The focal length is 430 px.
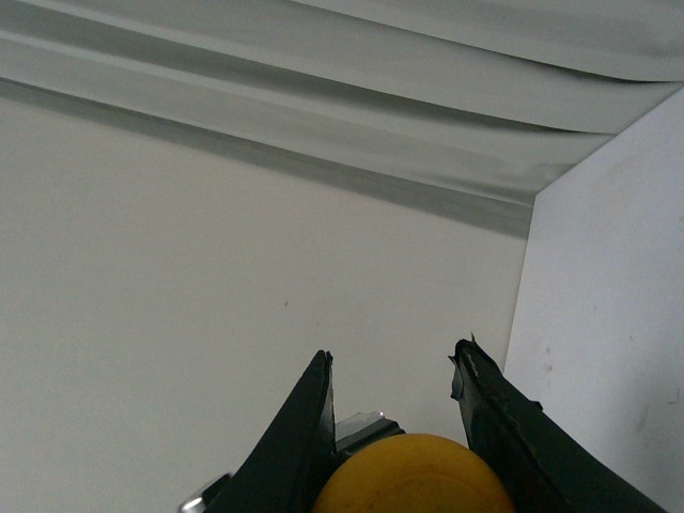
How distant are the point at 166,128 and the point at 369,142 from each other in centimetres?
41.7

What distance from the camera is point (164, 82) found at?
685 mm

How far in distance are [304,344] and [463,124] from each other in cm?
46.7

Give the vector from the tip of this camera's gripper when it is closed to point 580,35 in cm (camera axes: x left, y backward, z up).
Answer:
(-23.3, -32.5, 25.1)

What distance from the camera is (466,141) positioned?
2.119 feet

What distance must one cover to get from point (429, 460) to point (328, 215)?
774 millimetres

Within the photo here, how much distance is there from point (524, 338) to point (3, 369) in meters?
0.949

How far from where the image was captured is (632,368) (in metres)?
0.465

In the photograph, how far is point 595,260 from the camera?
0.592 meters

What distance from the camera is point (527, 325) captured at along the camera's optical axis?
2.480ft

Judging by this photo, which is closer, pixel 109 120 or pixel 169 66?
pixel 169 66

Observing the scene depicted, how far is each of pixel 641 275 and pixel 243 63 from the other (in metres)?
0.564

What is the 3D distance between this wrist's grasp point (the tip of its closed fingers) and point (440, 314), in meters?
0.739

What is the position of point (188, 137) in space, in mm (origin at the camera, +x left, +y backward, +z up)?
(307, -846, 249)

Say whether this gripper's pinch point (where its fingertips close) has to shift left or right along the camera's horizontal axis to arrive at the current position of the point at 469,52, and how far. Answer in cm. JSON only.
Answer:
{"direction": "right", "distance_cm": 13.2}

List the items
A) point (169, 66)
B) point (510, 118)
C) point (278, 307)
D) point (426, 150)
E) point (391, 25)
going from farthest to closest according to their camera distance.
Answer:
point (278, 307)
point (426, 150)
point (169, 66)
point (510, 118)
point (391, 25)

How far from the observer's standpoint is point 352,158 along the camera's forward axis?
813 mm

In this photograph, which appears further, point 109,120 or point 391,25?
point 109,120

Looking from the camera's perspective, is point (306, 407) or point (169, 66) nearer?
point (306, 407)

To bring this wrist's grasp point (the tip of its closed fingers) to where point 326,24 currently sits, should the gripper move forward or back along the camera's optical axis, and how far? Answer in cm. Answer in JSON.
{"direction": "forward", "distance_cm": 35.6}

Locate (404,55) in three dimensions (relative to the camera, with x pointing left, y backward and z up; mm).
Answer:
(-71, -482, 236)

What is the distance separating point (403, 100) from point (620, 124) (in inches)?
11.60

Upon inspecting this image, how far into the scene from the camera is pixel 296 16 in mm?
454

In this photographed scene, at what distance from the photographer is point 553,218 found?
0.755 metres

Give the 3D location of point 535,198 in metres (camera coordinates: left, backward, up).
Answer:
(-0.386, -0.846, 0.127)

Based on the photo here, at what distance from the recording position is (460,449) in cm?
7.4

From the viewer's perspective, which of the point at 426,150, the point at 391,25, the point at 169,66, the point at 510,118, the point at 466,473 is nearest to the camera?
the point at 466,473
